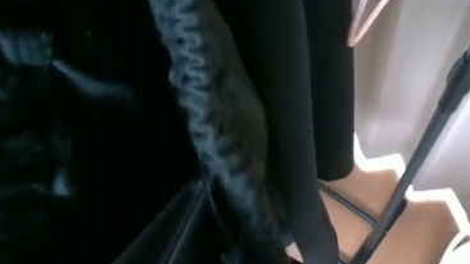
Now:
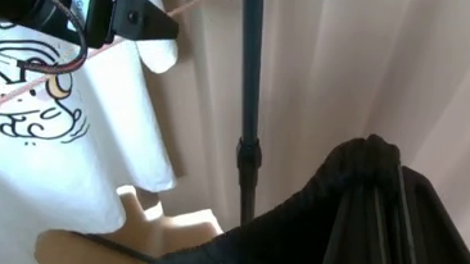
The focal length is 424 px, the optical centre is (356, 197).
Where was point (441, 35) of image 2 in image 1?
out of view
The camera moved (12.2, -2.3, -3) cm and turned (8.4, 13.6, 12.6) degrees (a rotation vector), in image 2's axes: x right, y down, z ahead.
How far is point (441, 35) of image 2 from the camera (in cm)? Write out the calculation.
Same point in image 1: out of view, so can't triangulate
Depth: about 65.8 cm
